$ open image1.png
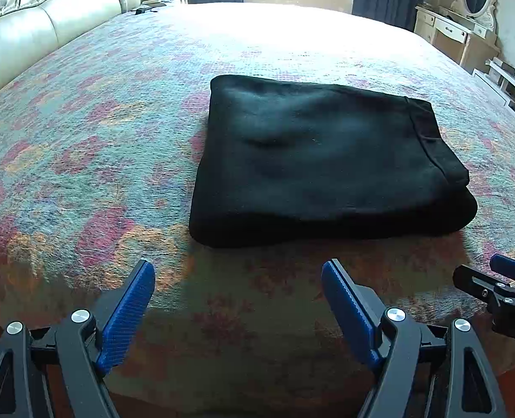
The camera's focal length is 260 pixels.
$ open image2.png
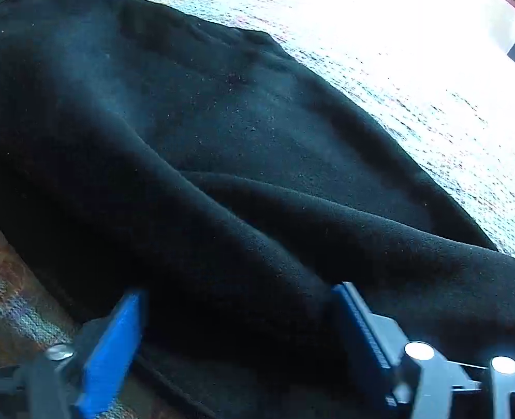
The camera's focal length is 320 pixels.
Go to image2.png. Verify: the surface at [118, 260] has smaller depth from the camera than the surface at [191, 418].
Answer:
no
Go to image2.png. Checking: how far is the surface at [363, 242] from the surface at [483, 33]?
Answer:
About 3.162 metres apart.
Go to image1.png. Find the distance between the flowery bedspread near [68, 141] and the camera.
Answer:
The camera is 0.302 metres from the flowery bedspread near [68, 141].
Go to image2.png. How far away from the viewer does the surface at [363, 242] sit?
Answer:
About 0.138 metres.
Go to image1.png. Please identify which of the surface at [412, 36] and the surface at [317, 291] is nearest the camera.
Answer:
That would be the surface at [317, 291].
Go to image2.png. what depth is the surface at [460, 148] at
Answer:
Close to 0.271 metres.
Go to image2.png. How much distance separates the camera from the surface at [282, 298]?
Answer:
I'd estimate 0.113 metres.
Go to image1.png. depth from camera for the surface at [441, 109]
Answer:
Its depth is about 0.439 metres.
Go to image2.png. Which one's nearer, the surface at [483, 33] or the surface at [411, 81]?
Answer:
The surface at [411, 81] is closer to the camera.
